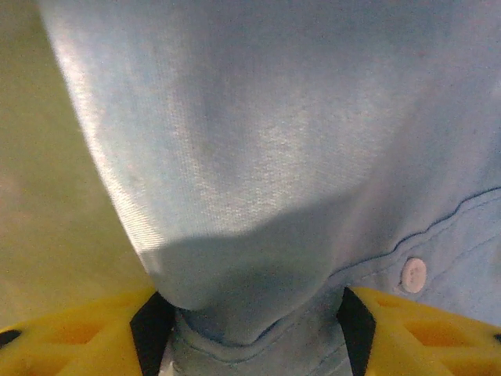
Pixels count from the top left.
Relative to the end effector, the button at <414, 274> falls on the right.
